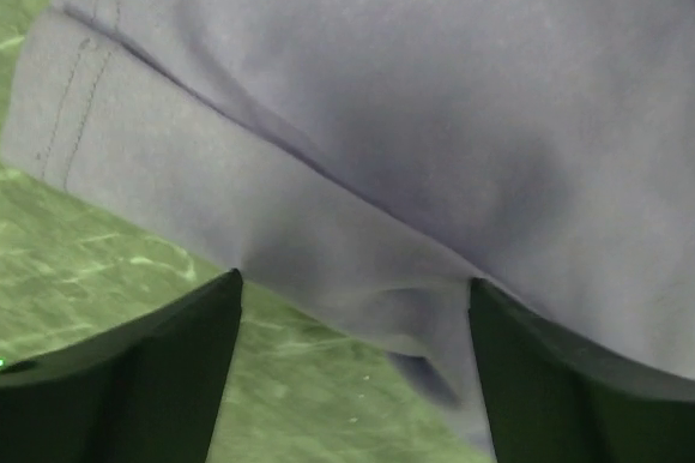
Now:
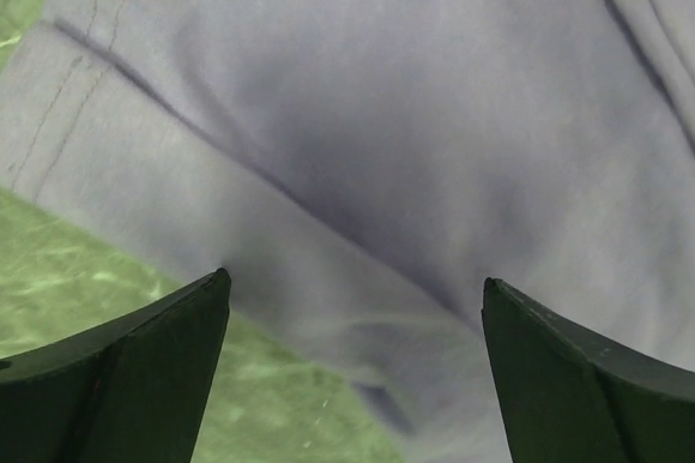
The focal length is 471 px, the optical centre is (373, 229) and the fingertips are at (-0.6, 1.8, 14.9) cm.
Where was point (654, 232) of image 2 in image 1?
out of view
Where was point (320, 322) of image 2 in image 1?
[349, 290]
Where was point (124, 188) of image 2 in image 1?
[143, 167]
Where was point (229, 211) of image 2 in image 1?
[248, 183]
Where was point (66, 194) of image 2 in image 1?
[91, 178]
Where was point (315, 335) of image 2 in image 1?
[346, 304]
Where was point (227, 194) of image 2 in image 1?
[244, 166]
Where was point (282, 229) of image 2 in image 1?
[303, 198]
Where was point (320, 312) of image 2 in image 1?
[349, 280]
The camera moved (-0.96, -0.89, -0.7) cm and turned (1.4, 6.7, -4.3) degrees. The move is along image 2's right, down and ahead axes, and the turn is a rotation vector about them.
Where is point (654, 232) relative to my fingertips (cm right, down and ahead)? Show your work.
Same point in image 1: out of view, so can't triangulate
Estimated depth ≈ 16.0 cm
Right of the camera ≈ 9.7 cm
Down from the camera ≈ 0.1 cm
From the fingertips = (right, down, depth) − fingertips = (9.7, 0.1, 16.0) − (-0.6, 1.8, 14.9) = (10.3, -1.7, 1.1) cm
Between the fingers? no
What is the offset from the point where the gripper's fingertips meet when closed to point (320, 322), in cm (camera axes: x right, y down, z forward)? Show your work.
Same point in image 1: (349, 290)
Lens distortion: small
Without the rotation = (349, 290) rotated by (-1.4, -6.7, 4.3) degrees = (288, 299)
Disparity in x = 288 − 320 = -32 px
Pixels from centre = 288 − 373 = -85 px
Depth = (focal length × move right − pixels from centre × move ahead) ÷ disparity = (471 × (-0.96) − (-85) × (-0.7)) ÷ (-32) = (-452.16 − 59.5) ÷ (-32) = -511.66 ÷ (-32) = 16.0 cm
Right of the camera = (x − centre x) × depth ÷ focal length = (320 − 373) × 16.0 ÷ 471 = -1.8 cm
Down from the camera = (y − centre y) × depth ÷ focal length = (322 − 229) × 16.0 ÷ 471 = 3.2 cm
From the fingertips = (right, down, depth) − fingertips = (-1.8, 3.2, 16.0) − (-0.6, 1.8, 14.9) = (-1.2, 1.4, 1.1) cm
Between the fingers? maybe
